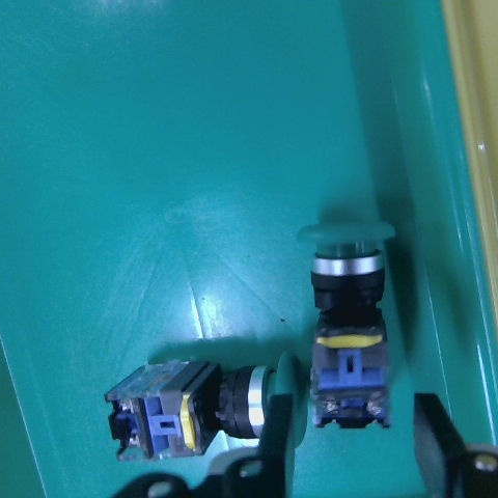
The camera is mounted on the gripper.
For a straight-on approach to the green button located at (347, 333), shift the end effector 1mm left and 24mm up.
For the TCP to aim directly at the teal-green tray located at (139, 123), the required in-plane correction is 93mm left and 107mm up.
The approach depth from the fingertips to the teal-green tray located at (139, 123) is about 70mm.
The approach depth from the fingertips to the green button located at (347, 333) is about 23mm.
